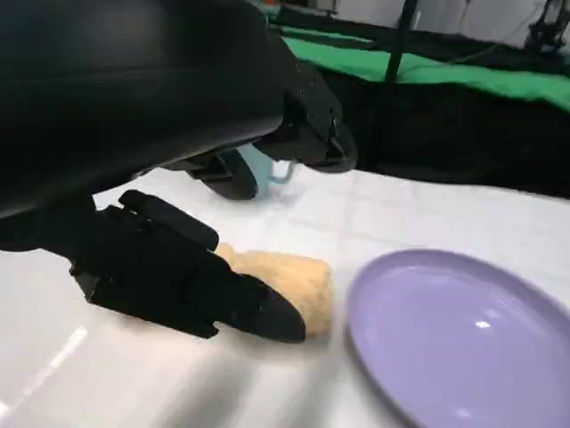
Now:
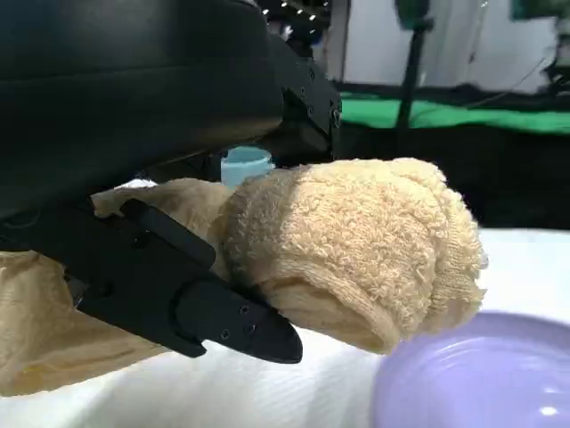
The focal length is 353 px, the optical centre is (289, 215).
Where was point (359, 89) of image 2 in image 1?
[351, 31]
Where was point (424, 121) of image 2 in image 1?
[410, 77]
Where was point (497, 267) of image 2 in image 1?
[446, 217]
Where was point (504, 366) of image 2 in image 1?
[433, 286]
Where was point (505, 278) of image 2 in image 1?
[450, 226]
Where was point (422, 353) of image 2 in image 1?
[382, 275]
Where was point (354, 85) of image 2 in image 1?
[347, 23]
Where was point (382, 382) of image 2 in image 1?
[354, 291]
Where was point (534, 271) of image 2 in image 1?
[473, 221]
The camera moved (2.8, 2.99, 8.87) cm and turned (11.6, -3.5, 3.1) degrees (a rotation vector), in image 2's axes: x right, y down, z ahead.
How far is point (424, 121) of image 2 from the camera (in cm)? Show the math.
Same point in image 1: (410, 77)
Lens distortion: small
With the camera's turn undone = (410, 77) rotated by (-11.6, 3.5, -3.1) degrees = (421, 146)
Shift in y = 146 - 121 = 25 px
Pixels from centre = 146 - 215 = -69 px
Depth = (focal length * move down - pixels from centre * move ahead) / shift = (353 * 2.99 - (-69) * 8.87) / 25 = (1055.47 - (-612.03)) / 25 = 1667.5 / 25 = 66.7 cm
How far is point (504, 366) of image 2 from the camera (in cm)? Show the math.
Same point in image 1: (433, 286)
Lens distortion: small
With the camera's turn undone = (433, 286) rotated by (-11.6, 3.5, -3.1) degrees = (475, 358)
Shift in x = 475 - 504 = -29 px
Pixels from centre = 475 - 289 = 186 px
Depth = (focal length * move right - pixels from centre * move ahead) / shift = (353 * 2.8 - 186 * 8.87) / (-29) = (988.4 - 1649.82) / (-29) = -661.42 / (-29) = 22.8 cm
